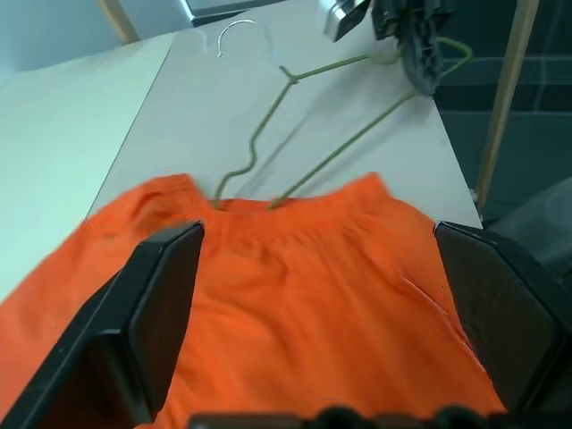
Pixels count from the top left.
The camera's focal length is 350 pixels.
[request] I want to know how far point (239,250) is from the camera. Measure in mm.
[reply] 288
[request] What's the camera's distance to the waistband located at (242,201)? Measure in mm.
[reply] 326
[request] How far is point (434,68) away from the waistband located at (242,201)? Measure in mm.
[reply] 207
